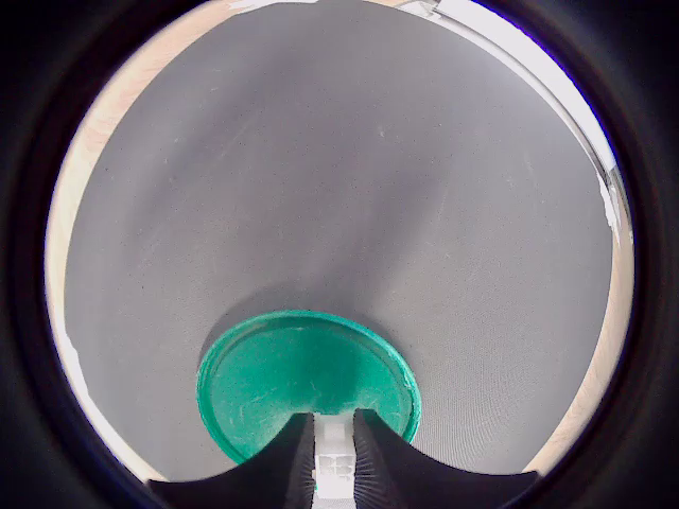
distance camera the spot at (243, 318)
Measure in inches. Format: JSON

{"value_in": 4.0}

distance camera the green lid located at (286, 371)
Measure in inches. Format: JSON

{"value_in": 3.9}

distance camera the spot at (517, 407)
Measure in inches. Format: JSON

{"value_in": 4.2}

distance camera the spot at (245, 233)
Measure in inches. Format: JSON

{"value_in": 4.1}

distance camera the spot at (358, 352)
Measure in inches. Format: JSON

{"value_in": 4.0}

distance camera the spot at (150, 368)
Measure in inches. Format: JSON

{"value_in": 3.7}

